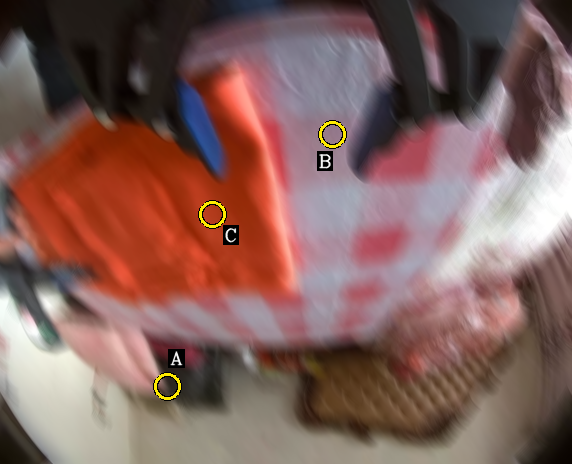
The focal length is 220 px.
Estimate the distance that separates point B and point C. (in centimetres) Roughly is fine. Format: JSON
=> {"answer_cm": 10}
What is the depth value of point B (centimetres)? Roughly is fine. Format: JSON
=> {"answer_cm": 13}
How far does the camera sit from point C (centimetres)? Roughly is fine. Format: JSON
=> {"answer_cm": 16}
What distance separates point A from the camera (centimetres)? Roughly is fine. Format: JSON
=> {"answer_cm": 89}
